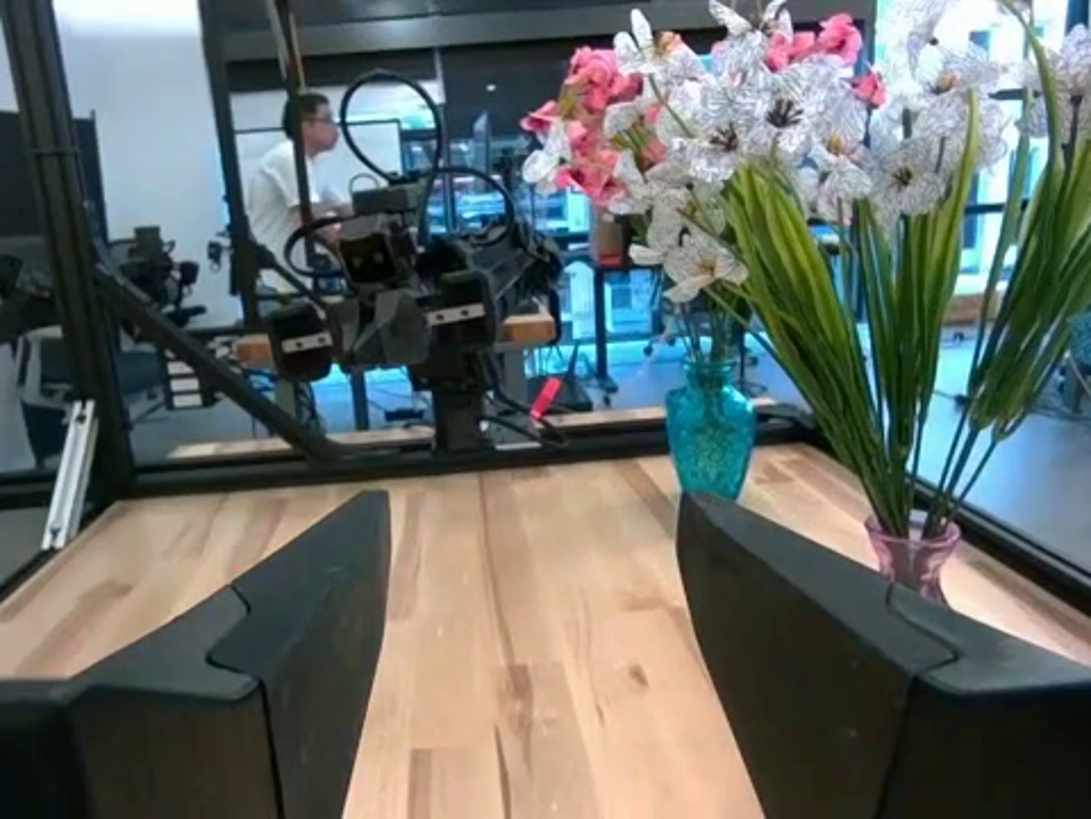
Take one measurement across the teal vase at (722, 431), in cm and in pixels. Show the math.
Physical size ≈ 7.0 cm
Endpoints: (667, 431), (753, 431)
Size in the image = 753 - 667 = 86 px
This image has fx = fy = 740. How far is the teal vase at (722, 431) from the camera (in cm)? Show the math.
Distance = focal length × physical size / size in the image = 740 × 7.0 / 86 = 60.2 cm
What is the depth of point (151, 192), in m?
3.535
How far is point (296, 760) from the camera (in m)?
0.064
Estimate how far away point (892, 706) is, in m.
0.062
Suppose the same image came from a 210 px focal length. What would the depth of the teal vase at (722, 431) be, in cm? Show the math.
Distance = focal length × physical size / size in the image = 210 × 7.0 / 86 = 17.1 cm
